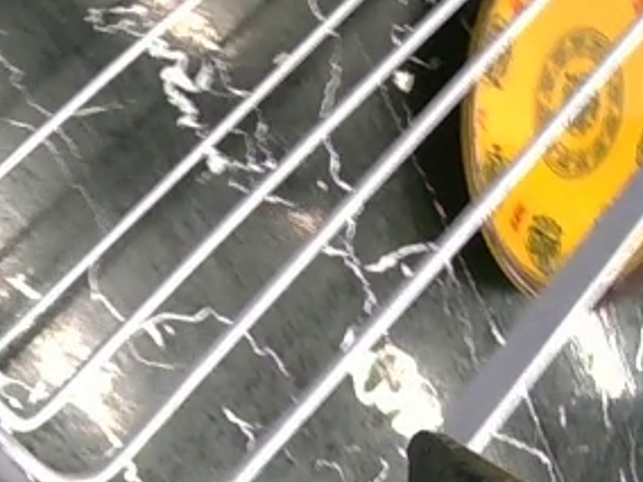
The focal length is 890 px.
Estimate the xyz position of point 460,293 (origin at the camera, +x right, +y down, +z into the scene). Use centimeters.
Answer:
(5.0, 2.0, 32.9)

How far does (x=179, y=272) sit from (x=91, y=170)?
0.130ft

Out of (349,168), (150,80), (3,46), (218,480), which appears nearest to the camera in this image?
(3,46)

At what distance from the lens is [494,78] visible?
1.052 ft

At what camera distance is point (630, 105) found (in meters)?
0.37

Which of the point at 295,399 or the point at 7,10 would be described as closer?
the point at 7,10

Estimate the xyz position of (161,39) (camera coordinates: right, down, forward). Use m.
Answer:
(-0.043, -0.054, 0.241)

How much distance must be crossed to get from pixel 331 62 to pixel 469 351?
0.403 feet

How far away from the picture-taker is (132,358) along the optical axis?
24.4 centimetres

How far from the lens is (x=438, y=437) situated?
14.0cm

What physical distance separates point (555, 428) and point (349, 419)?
0.12 meters

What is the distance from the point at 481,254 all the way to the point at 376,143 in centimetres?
6.7

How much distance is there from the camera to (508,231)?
1.086 feet

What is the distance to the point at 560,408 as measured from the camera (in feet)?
1.24

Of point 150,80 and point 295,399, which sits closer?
point 150,80

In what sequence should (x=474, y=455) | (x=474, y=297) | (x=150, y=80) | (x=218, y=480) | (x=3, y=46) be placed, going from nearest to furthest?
(x=474, y=455)
(x=3, y=46)
(x=150, y=80)
(x=218, y=480)
(x=474, y=297)

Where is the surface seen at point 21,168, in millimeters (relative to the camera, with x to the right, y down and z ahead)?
(-76, -18, 218)

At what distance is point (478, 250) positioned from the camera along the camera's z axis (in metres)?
0.33

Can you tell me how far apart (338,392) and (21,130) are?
137mm

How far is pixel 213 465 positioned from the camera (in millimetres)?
266

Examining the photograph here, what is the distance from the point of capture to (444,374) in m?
0.33

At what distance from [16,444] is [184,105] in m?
0.10

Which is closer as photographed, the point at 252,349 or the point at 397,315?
the point at 252,349
